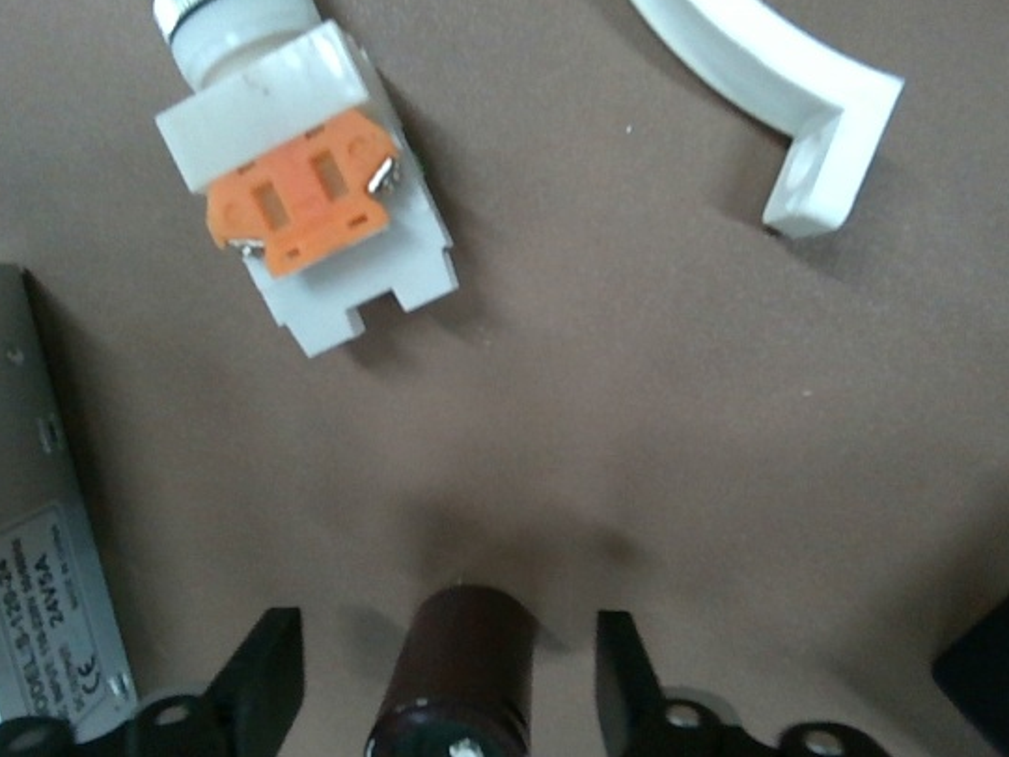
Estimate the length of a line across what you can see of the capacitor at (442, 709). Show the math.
Physical size ≈ 2.7 cm
Endpoints: (381, 707), (530, 712)
Size in the image = √((530 − 381)² + (712 − 707)²) = 149 px
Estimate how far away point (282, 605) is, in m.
0.170
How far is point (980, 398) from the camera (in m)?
0.148
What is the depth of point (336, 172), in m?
0.122
